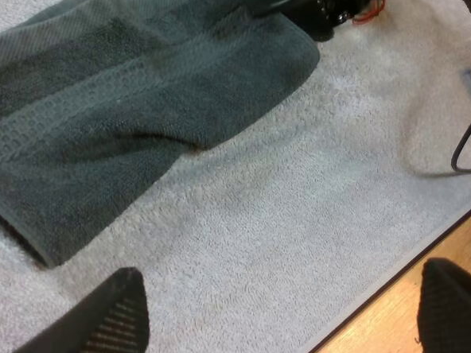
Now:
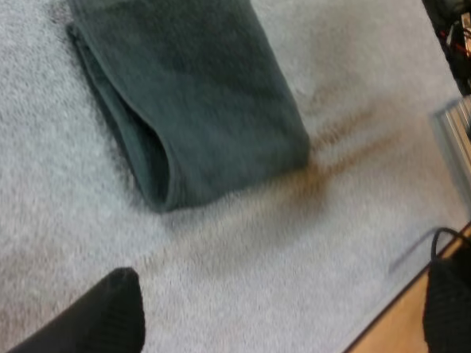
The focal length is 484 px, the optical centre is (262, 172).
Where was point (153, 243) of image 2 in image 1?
[193, 181]
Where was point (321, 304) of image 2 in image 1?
[357, 240]
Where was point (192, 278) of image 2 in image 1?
[230, 212]
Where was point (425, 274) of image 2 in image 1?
[466, 219]
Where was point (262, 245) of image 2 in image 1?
[294, 186]
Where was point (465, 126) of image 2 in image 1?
out of view
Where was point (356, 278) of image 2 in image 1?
[391, 220]
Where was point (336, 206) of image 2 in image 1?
[366, 154]
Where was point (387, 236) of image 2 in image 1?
[422, 183]
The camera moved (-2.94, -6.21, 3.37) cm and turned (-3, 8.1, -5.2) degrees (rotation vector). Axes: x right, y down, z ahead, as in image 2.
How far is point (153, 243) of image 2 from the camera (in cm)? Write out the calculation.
Same point in image 1: (193, 181)
Lens distortion: small
With the camera's turn undone = (193, 181) rotated by (3, -8.1, 5.2) degrees = (122, 146)
Parallax in y = 146 - 243 = -97 px
Pixels from centre = 146 - 172 = -26 px
Depth = (focal length · move down - pixels from centre · move ahead) / parallax = (484 · (-6.21) - (-26) · 3.37) / (-97) = (-3005.64 - (-87.62)) / (-97) = -2918.02 / (-97) = 30.1 cm
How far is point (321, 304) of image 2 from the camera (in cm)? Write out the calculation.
Same point in image 1: (357, 240)
Lens distortion: small
With the camera's turn undone = (357, 240) rotated by (3, -8.1, 5.2) degrees = (282, 218)
Parallax in y = 218 - 304 = -86 px
Pixels from centre = 218 - 172 = 46 px
Depth = (focal length · move down - pixels from centre · move ahead) / parallax = (484 · (-6.21) - 46 · 3.37) / (-86) = (-3005.64 - 155.02) / (-86) = -3160.66 / (-86) = 36.8 cm
